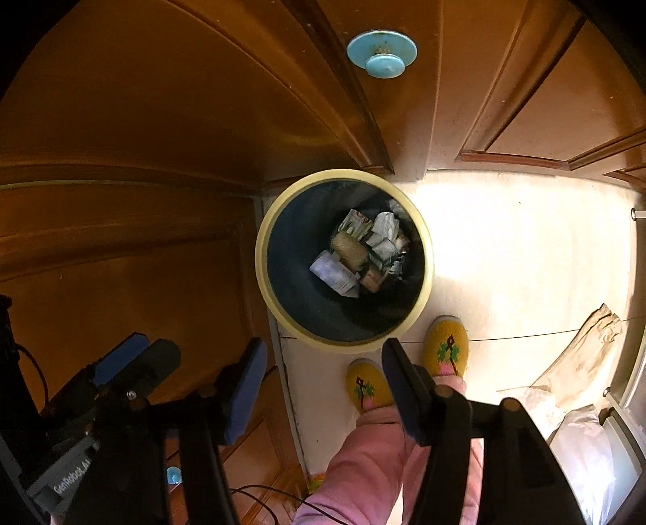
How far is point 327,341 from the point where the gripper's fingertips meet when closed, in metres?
0.204

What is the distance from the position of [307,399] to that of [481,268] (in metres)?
0.561

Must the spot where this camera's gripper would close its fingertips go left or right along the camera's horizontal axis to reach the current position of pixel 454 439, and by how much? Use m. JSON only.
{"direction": "right", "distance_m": 0.039}

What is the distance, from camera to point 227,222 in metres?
0.439

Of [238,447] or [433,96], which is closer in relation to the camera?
[433,96]

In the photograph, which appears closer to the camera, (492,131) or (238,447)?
(492,131)

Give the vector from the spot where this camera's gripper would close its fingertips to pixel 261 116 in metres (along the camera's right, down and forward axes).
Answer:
(-0.054, -0.173, 0.044)

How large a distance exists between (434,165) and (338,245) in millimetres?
246

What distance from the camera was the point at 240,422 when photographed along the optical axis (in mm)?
77

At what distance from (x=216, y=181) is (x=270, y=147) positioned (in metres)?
0.150

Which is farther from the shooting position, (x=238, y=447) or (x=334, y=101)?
(x=238, y=447)

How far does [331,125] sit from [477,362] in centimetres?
56.5

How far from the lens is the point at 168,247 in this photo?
0.315m

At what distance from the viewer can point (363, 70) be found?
0.341ft

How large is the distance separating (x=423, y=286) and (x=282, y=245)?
213mm

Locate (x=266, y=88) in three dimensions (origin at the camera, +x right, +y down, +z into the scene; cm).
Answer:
(-3.9, -12.9, 12.9)

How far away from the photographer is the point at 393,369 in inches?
4.04

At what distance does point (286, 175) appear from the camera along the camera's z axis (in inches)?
15.32

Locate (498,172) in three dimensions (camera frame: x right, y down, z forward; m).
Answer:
(0.359, -0.216, 0.379)

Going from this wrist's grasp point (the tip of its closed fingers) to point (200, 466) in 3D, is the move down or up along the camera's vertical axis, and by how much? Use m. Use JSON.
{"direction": "down", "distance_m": 0.018}

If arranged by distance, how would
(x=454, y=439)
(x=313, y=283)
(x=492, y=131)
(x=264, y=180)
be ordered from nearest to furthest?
(x=454, y=439)
(x=492, y=131)
(x=264, y=180)
(x=313, y=283)

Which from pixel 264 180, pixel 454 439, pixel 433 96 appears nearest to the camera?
pixel 454 439

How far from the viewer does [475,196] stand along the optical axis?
416 millimetres

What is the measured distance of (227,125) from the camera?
17.8cm

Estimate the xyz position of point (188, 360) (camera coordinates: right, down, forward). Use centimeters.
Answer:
(-21.6, 13.3, 33.9)

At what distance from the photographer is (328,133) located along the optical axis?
22.1cm

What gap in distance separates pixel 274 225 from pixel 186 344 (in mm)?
231
